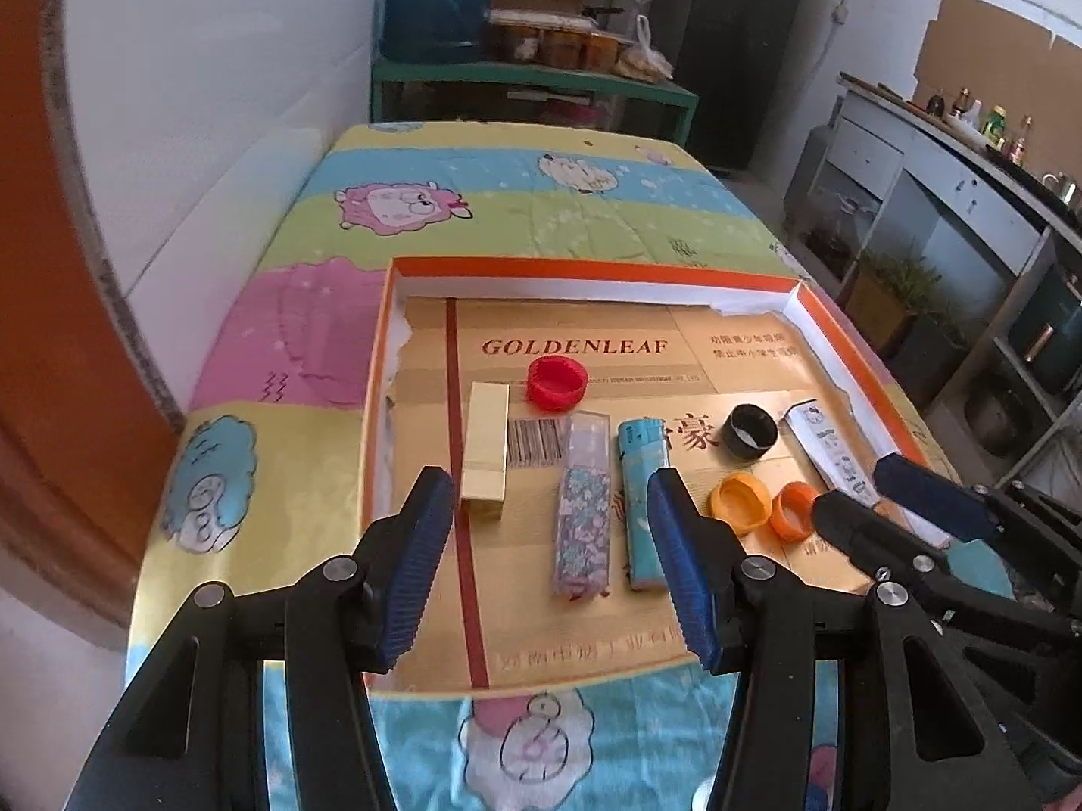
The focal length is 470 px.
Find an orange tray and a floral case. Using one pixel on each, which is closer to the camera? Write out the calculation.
Orange tray: pixel (377, 382), depth: about 20.1 cm
Floral case: pixel (583, 504), depth: about 18.0 cm
Depths: 18.0 < 20.1
Closer to the camera: floral case
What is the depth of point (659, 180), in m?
0.521
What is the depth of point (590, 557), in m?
0.165
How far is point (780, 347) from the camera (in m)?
0.310
